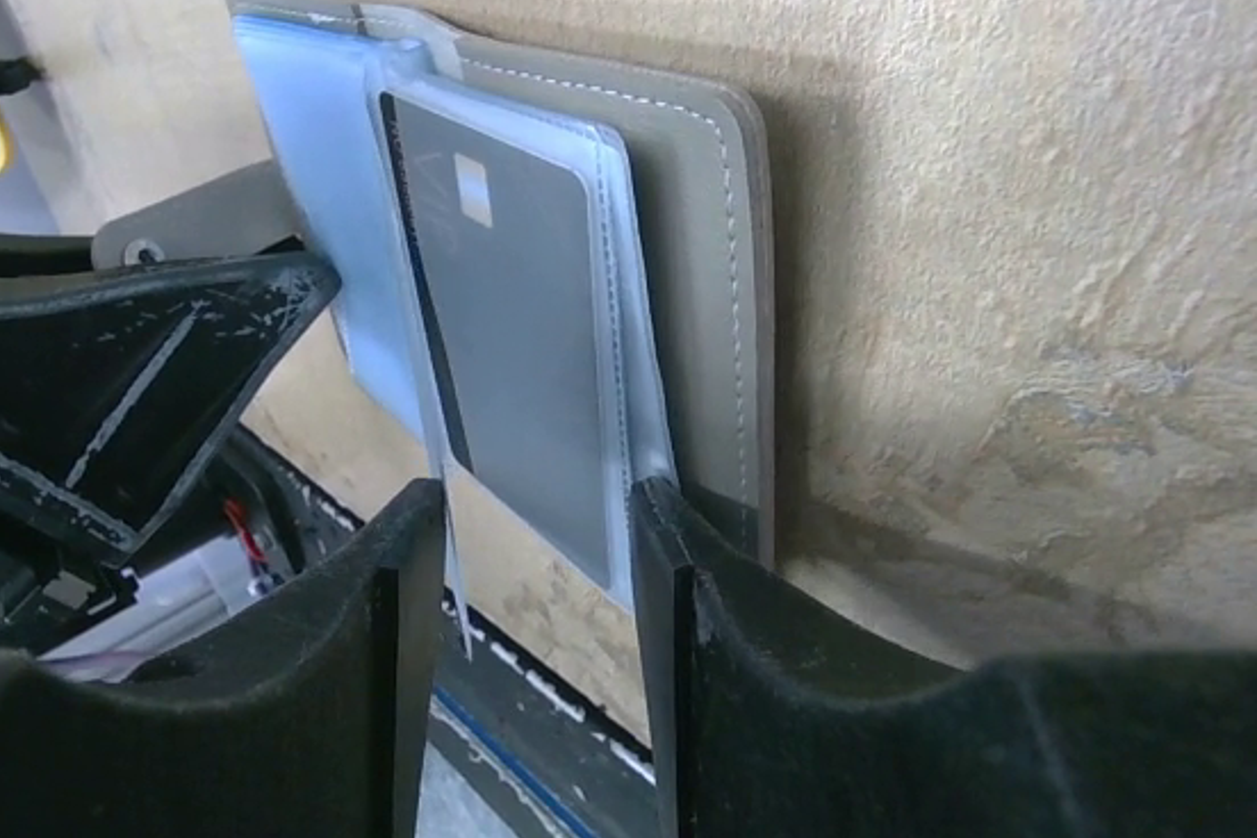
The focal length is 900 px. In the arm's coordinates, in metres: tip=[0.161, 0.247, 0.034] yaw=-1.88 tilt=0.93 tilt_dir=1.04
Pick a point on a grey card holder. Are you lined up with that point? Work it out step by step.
Grey card holder: pixel (693, 135)
Going straight down, the gripper lands at: (592, 462)
Offset right in the image ≈ 0.013 m
Offset up in the image ≈ 0.064 m
Image right, in the arm's axes = (cos(yaw), sin(yaw)) = (cos(-1.88), sin(-1.88)) = (-0.304, -0.953)
Image up, in the arm's axes = (-sin(yaw), cos(yaw)) = (0.953, -0.304)
Move = offset right × image right + offset up × image up = 0.013 × (-0.304, -0.953) + 0.064 × (0.953, -0.304) = (0.057, -0.032) m
Target = tip + move = (0.161, 0.247) + (0.057, -0.032) = (0.218, 0.215) m
Distance to move = √(0.057² + (-0.032)²) = 0.065 m
Lined up (within 0.02 m)? 0.065 ≥ 0.02, so no
